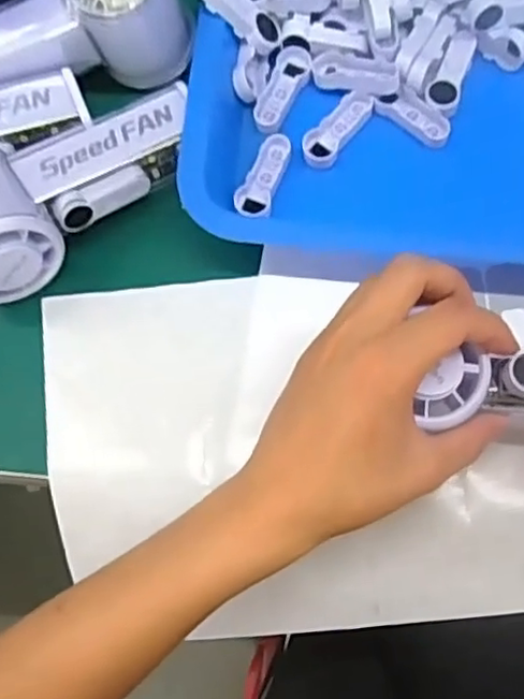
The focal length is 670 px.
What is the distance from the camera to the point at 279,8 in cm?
41.2

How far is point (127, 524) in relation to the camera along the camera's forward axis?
1.152 ft

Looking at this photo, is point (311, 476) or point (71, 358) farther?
point (71, 358)

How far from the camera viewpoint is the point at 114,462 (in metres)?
0.357

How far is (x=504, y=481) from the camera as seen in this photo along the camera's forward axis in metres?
0.329

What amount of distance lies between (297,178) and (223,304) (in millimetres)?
81

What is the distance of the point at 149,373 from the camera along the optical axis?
0.366m

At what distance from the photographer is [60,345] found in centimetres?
38.0

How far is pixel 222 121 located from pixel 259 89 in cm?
2.9

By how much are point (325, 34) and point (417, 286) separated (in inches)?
7.62

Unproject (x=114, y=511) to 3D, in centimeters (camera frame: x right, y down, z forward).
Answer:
(-7.6, 8.7, 35.3)

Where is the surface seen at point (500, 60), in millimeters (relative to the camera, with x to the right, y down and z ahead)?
(137, -157, 404)

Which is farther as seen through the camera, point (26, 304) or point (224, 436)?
point (26, 304)

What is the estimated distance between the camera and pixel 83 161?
1.231 feet

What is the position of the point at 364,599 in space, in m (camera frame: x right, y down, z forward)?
(0.053, 0.131, 0.327)

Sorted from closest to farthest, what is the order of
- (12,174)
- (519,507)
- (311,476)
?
(311,476)
(519,507)
(12,174)

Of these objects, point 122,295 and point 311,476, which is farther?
point 122,295

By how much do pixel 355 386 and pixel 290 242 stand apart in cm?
14.8

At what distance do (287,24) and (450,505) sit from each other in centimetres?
27.9

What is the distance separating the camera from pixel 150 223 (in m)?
0.395

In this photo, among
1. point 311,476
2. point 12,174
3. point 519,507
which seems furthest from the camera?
point 12,174

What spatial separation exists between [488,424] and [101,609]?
18.3cm

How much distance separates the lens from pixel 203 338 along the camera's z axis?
371 millimetres
